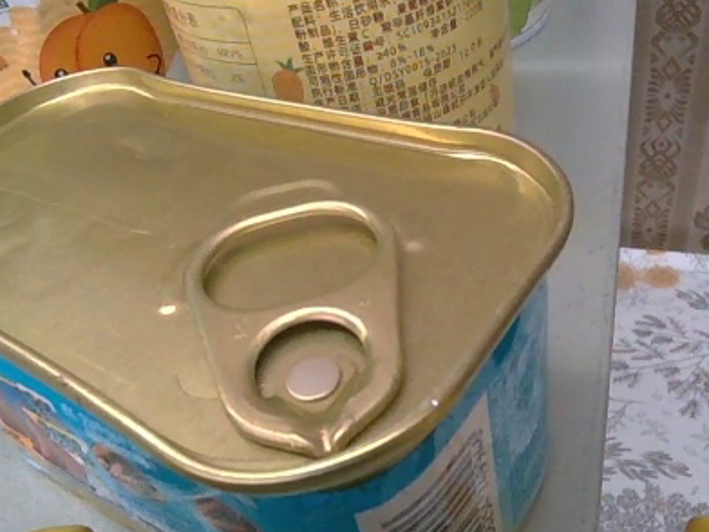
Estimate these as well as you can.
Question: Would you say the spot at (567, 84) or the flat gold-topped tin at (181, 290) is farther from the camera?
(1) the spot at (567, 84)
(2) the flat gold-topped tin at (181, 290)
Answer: 1

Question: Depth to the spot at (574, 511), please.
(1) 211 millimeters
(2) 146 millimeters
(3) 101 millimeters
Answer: 3

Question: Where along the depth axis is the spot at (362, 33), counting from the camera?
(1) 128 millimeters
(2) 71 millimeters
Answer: 1

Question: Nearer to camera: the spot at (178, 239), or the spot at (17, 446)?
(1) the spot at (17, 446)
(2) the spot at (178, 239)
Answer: 2

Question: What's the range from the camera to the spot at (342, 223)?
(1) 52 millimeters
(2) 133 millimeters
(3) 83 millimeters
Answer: 3

